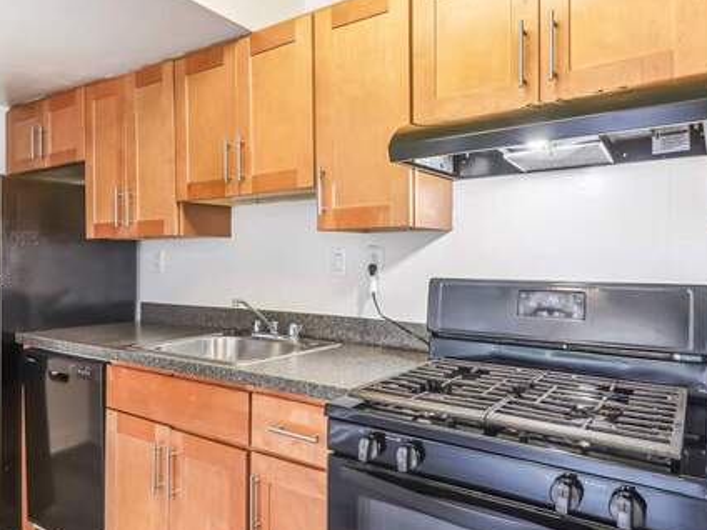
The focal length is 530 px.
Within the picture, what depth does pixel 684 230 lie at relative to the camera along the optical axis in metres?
1.46

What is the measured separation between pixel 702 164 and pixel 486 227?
0.64 m

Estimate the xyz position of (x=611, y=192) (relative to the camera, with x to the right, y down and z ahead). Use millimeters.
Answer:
(767, -214, 1569)

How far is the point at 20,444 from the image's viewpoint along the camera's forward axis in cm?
236

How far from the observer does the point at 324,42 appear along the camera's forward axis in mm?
1816

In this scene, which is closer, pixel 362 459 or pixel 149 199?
pixel 362 459

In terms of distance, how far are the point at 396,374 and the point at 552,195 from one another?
29.6 inches

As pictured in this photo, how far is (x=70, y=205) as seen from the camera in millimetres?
2565

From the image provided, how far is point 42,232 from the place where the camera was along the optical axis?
8.07ft

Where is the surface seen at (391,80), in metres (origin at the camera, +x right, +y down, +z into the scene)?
(0.12, -0.57, 1.67)

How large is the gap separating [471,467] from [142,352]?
50.0 inches

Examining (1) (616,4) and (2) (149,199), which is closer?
(1) (616,4)

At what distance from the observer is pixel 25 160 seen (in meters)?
2.87

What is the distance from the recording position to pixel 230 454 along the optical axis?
1596mm

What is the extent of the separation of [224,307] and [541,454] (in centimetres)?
184

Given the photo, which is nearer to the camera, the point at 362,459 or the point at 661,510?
the point at 661,510

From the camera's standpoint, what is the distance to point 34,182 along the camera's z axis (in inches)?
96.7

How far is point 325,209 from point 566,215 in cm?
77

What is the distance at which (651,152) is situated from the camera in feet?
4.77

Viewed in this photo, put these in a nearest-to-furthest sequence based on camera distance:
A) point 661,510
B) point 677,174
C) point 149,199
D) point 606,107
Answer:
point 661,510, point 606,107, point 677,174, point 149,199

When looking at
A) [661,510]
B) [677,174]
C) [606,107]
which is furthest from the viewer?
[677,174]

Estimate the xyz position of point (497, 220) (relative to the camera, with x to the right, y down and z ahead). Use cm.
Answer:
(49, -15, 178)

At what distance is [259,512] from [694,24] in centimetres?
168
